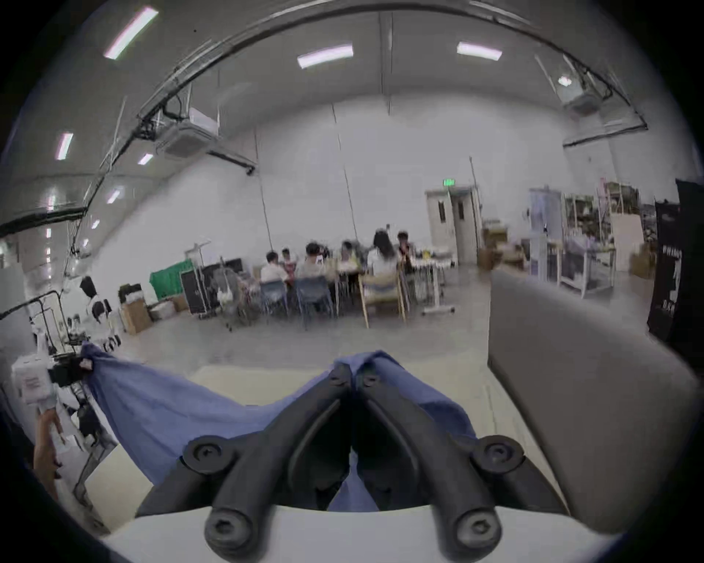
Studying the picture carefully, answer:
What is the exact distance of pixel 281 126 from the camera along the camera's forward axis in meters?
5.022

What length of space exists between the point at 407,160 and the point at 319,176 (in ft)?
8.144

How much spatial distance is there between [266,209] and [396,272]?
4.833 metres

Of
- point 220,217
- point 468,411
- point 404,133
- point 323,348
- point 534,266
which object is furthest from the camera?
point 220,217

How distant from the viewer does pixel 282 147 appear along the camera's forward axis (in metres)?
5.195

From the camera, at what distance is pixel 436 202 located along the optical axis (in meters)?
5.240

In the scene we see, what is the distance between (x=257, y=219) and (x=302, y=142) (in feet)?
8.801

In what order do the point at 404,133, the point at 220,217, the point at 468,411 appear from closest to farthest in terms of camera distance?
the point at 468,411 → the point at 404,133 → the point at 220,217

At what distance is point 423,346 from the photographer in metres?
2.105

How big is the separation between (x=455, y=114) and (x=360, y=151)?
323.2cm

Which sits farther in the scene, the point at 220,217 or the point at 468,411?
the point at 220,217

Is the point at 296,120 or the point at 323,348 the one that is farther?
the point at 296,120

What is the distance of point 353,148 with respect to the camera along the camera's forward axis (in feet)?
16.526

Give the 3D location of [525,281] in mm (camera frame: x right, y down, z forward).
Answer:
(653, -2, 609)

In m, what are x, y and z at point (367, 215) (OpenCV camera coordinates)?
(0.423, -1.804, 5.463)

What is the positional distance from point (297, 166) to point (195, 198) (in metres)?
4.165

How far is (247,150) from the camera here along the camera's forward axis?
5.294 meters

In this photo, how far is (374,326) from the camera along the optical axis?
9.389 ft

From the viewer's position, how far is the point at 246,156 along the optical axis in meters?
5.346

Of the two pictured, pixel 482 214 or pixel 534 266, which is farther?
pixel 482 214

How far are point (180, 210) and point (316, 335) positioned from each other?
7.733 meters

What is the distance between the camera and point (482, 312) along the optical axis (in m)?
2.536

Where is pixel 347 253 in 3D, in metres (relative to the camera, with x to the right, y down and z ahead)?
(-0.091, -0.567, 4.131)
